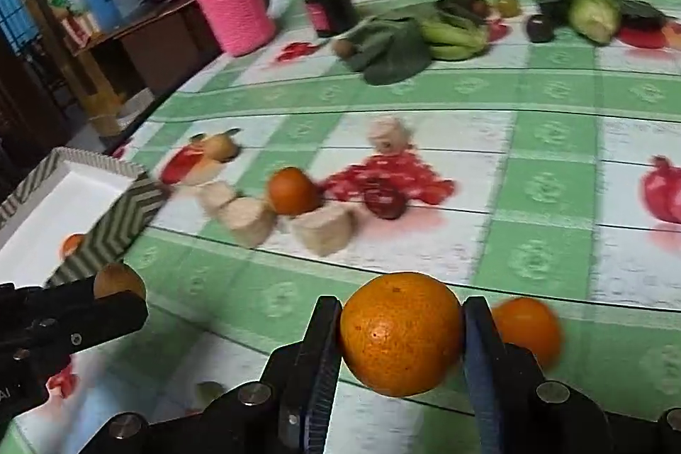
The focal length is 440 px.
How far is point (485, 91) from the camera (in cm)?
31.5
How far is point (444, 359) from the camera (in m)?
0.11
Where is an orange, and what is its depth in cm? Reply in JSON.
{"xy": [401, 331], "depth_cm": 10.4}
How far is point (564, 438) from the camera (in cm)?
6.3
